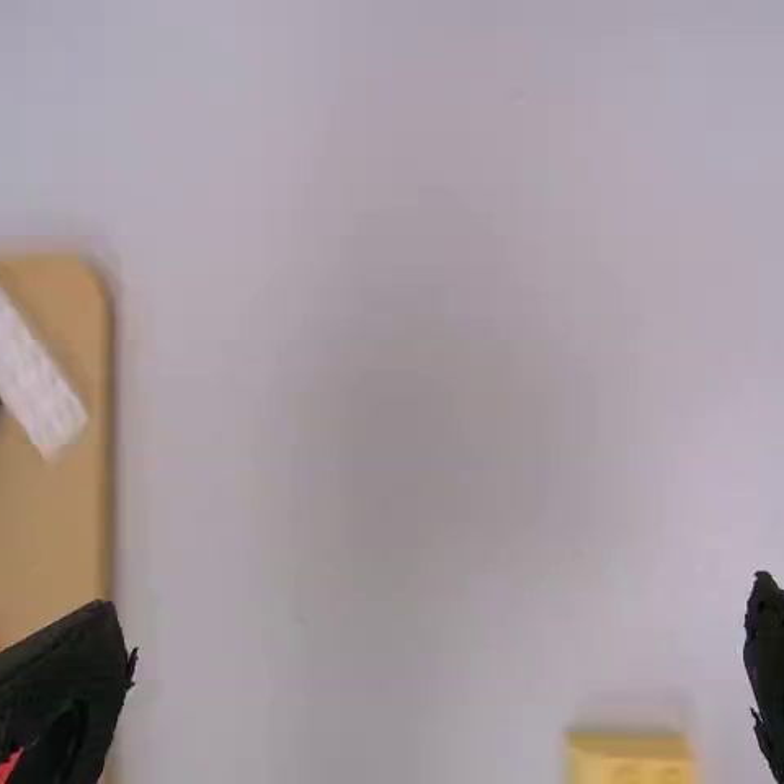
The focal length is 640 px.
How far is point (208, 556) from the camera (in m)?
0.30
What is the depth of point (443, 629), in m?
0.28
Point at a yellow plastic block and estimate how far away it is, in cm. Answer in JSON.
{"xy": [601, 758], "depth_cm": 24.5}
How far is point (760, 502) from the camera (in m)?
0.25
